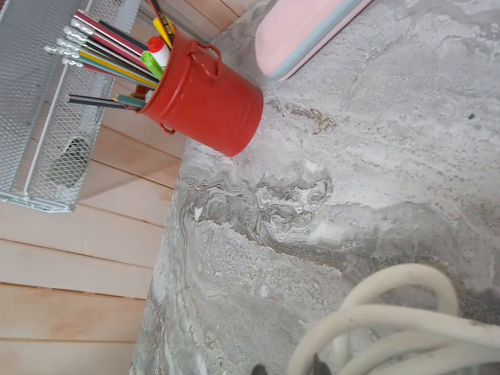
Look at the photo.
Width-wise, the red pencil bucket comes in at 11.0 centimeters.
